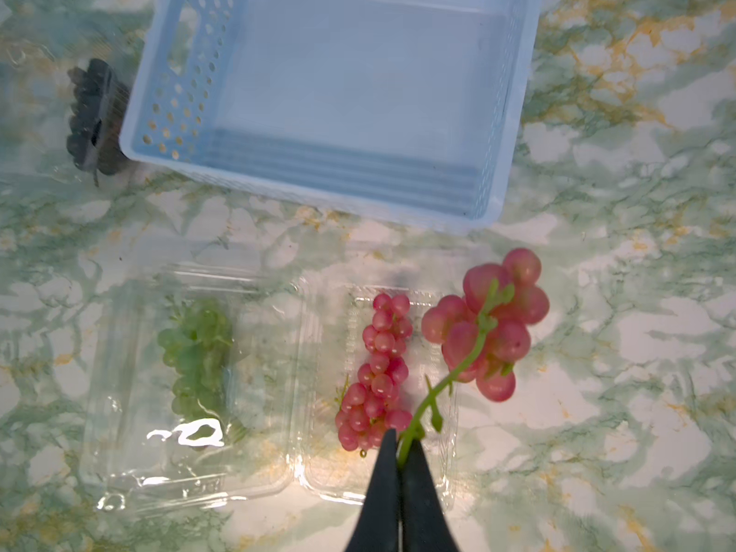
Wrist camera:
Pixel (529, 411) vs pixel (386, 158): is the first one farther from the camera? Answer yes or no. No.
Pixel (201, 139) vs pixel (619, 243): is the first one farther from the camera? Answer yes or no. Yes.
Pixel (346, 101) vs pixel (51, 164): is the first one farther from the camera? Answer yes or no. No.
distance from camera to pixel (307, 98)? 35.8 cm.
What distance is there between pixel (529, 411) and pixel (346, 101)? 35.9 cm.
